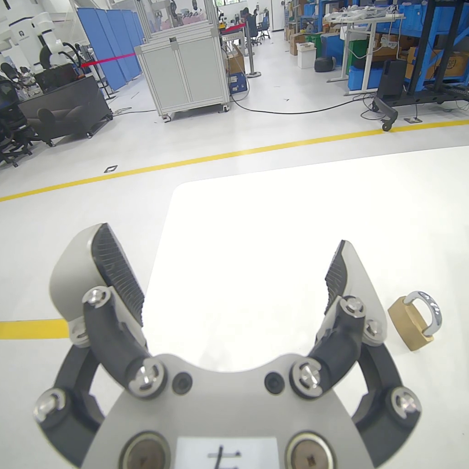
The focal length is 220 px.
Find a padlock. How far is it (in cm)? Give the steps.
Pixel: (417, 321)
Opposite edges: (405, 295), (430, 342)
Span in the image = √((430 − 405)² + (342 − 295)²) = 53 px
Physical span ≈ 4.5 cm
Distance from the camera = focal length × physical span ÷ span in the image = 220 × 4.5 ÷ 53 = 18.7 cm
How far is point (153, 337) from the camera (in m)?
0.26
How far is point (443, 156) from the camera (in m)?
0.40
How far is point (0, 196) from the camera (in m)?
2.30
